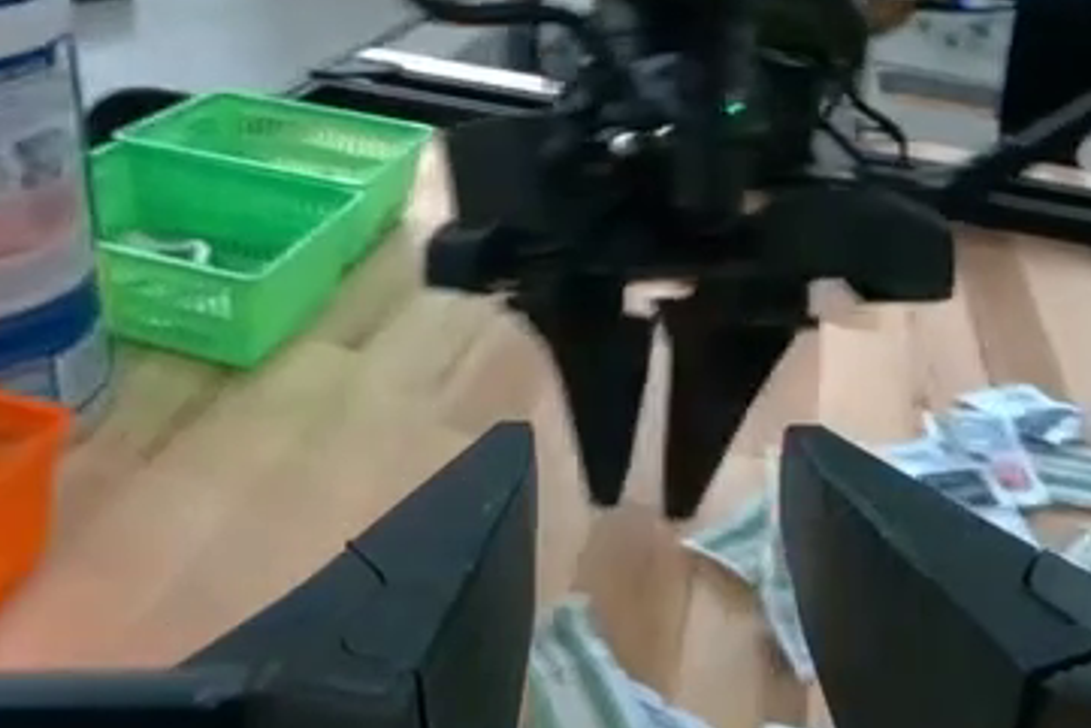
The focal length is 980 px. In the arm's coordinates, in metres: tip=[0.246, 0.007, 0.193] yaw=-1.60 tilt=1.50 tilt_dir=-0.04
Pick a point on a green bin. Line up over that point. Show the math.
Green bin: at (219, 309)
Going straight down, the gripper lands: below the image
Error right in the image: about -0.160 m
Error up in the image: about 0.320 m
Image right, in the arm's axes = (cos(yaw), sin(yaw)) = (cos(-1.60), sin(-1.60)) = (-0.029, -1.000)
Image up, in the arm's axes = (-sin(yaw), cos(yaw)) = (1.000, -0.029)
Move = error right * image right + error up * image up = -0.160 * (-0.029, -1.000) + 0.320 * (1.000, -0.029) = (0.325, 0.151) m
New position = tip + move = (0.246, 0.007) + (0.325, 0.151) = (0.571, 0.158) m
Distance to move = sqrt(0.325^2 + 0.151^2) = 0.358 m
Lined up to begin with (within 0.02 m)? 0.358 >= 0.02, so no
